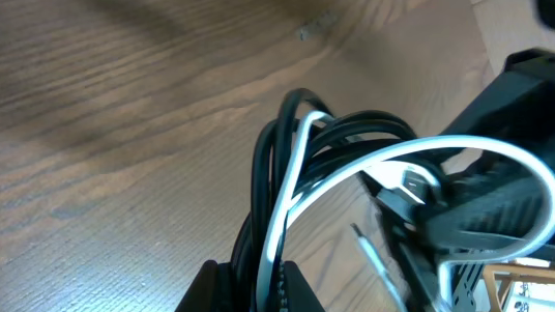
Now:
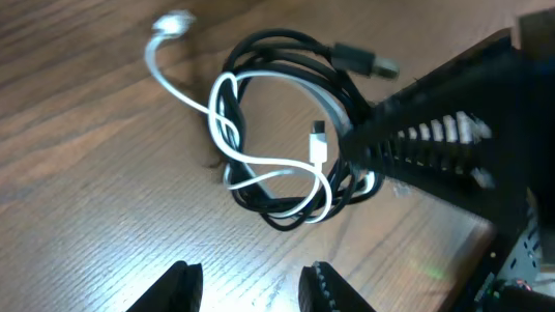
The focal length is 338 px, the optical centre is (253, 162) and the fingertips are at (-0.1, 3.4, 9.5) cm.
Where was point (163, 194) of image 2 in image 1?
[191, 220]
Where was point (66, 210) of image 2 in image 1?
[114, 229]
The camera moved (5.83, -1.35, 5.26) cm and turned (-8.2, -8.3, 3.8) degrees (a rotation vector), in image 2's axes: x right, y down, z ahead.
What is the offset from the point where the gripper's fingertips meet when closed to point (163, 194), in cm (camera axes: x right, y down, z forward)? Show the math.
Match in image 1: (191, 220)
Lens distortion: small
With the camera's turn undone = (191, 220) rotated by (8.2, 8.3, -3.8) degrees = (243, 173)
Parallax in x = 243 − 163 = 80 px
Pixels from centre = 243 − 253 = -10 px
Depth = (focal length × move right − pixels from centre × move ahead) ÷ parallax = (338 × 5.83 − (-10) × 5.26) ÷ 80 = (1970.54 − (-52.6)) ÷ 80 = 2023.14 ÷ 80 = 25.3 cm
Right of the camera = (x − centre x) × depth ÷ focal length = (163 − 253) × 25.3 ÷ 338 = -6.7 cm
Down from the camera = (y − centre y) × depth ÷ focal length = (194 − 162) × 25.3 ÷ 338 = 2.4 cm
Offset = (right, down, depth) − fingertips = (-6.7, 2.4, 25.3) − (-0.1, 3.4, 9.5) = (-6.6, -1.0, 15.8) cm
Between the fingers? no
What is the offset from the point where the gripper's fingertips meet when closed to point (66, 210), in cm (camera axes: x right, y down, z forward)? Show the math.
Match in image 1: (114, 229)
Lens distortion: small
With the camera's turn undone = (114, 229) rotated by (8.2, 8.3, -3.8) degrees = (173, 185)
Parallax in x = 173 − 66 = 107 px
Pixels from centre = 173 − 253 = -80 px
Depth = (focal length × move right − pixels from centre × move ahead) ÷ parallax = (338 × 5.83 − (-80) × 5.26) ÷ 107 = (1970.54 − (-420.8)) ÷ 107 = 2391.34 ÷ 107 = 22.3 cm
Right of the camera = (x − centre x) × depth ÷ focal length = (66 − 253) × 22.3 ÷ 338 = -12.3 cm
Down from the camera = (y − centre y) × depth ÷ focal length = (210 − 162) × 22.3 ÷ 338 = 3.2 cm
Offset = (right, down, depth) − fingertips = (-12.3, 3.2, 22.3) − (-0.1, 3.4, 9.5) = (-12.2, -0.2, 12.8) cm
Between the fingers? no
